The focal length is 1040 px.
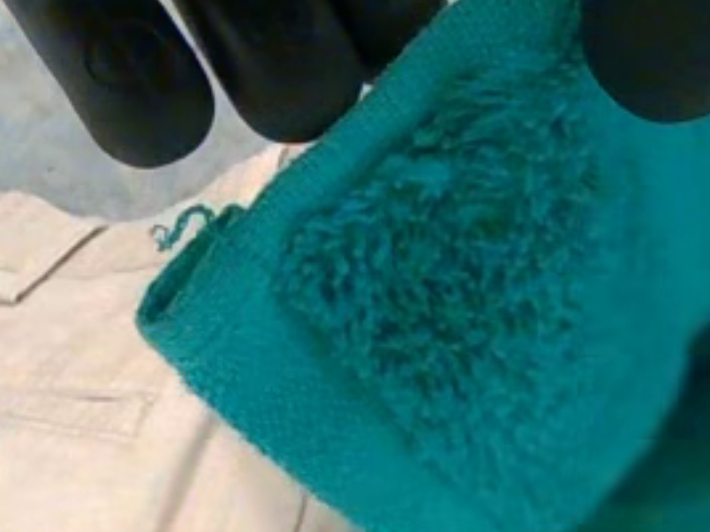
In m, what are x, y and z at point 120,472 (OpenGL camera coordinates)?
(-0.063, -0.055, -0.293)

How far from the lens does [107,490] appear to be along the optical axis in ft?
0.95

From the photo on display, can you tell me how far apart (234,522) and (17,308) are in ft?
0.55

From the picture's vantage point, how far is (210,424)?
0.967 ft

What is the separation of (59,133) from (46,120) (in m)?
0.01

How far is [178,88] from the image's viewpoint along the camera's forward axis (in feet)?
0.40

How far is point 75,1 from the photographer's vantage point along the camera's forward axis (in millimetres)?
117

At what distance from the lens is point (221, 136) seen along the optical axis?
66.9 centimetres

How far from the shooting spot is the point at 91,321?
0.36 m

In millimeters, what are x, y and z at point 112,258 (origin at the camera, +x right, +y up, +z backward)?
(-92, 4, -404)

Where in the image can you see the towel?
(539,276)

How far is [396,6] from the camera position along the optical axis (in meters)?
0.13

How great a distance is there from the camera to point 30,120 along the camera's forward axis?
0.62m
